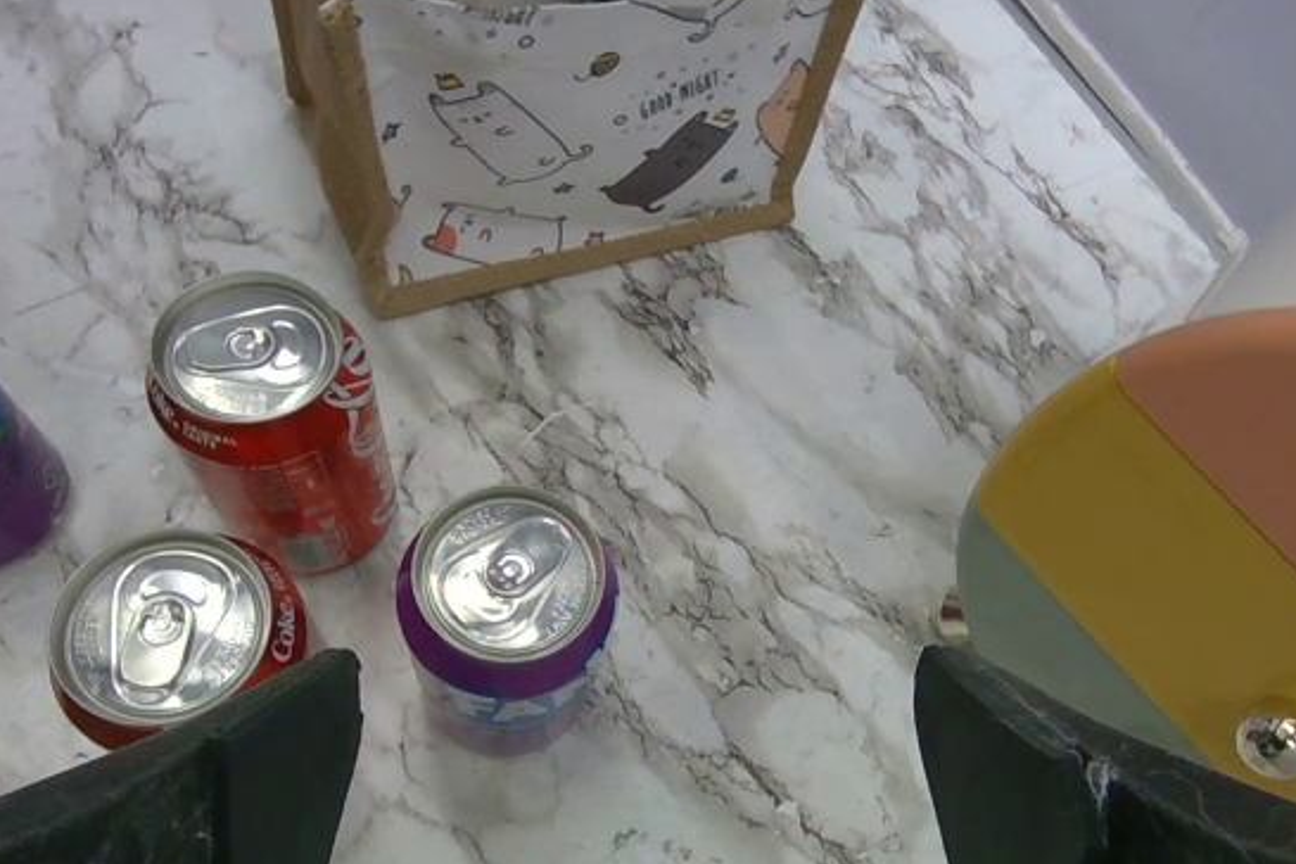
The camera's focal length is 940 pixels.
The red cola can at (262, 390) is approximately 2.4 in in width.
